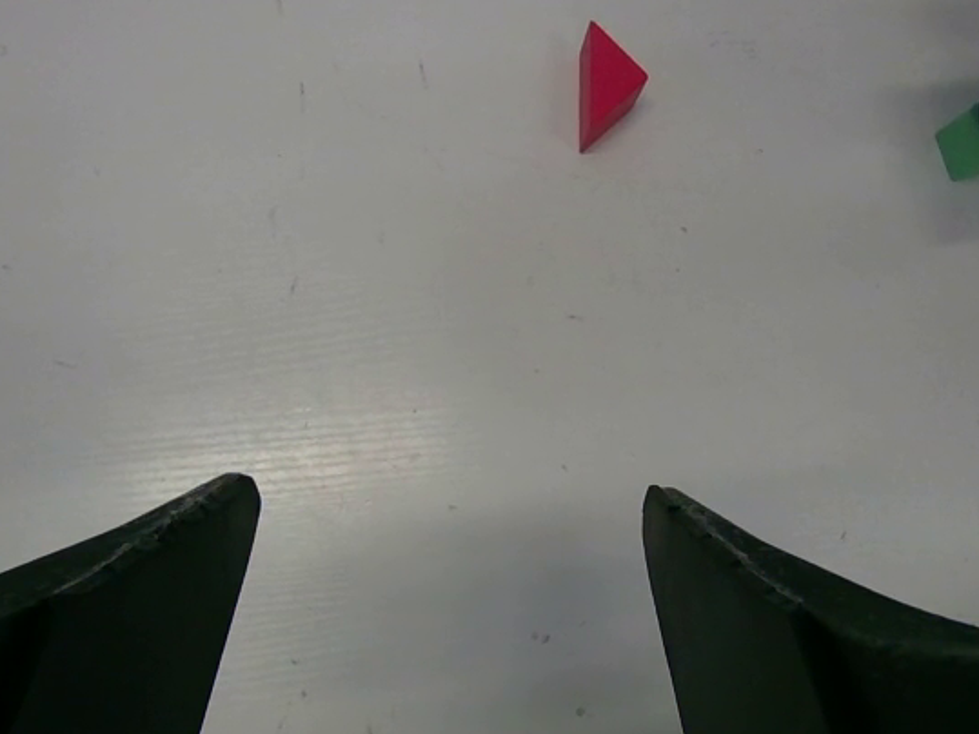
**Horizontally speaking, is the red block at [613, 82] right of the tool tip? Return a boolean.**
True

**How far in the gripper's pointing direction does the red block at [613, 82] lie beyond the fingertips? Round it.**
Close to 27 centimeters.

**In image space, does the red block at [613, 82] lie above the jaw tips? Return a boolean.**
True.

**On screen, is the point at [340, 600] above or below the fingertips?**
The point at [340, 600] appears below the fingertips in the shot.

